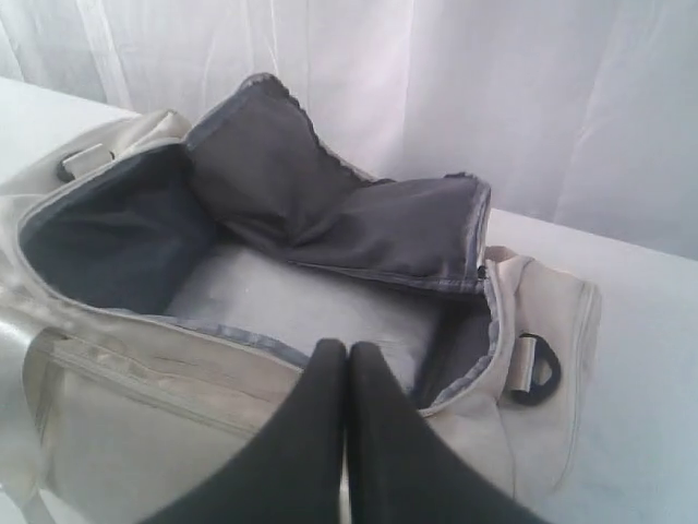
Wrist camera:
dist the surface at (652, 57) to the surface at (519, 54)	14.9 centimetres.
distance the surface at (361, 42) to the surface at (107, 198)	46.8 centimetres.
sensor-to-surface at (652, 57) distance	62.9 centimetres.
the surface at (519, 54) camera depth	68.7 centimetres.
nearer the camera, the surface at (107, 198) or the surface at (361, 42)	The surface at (107, 198).
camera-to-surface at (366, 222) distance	50.5 centimetres.
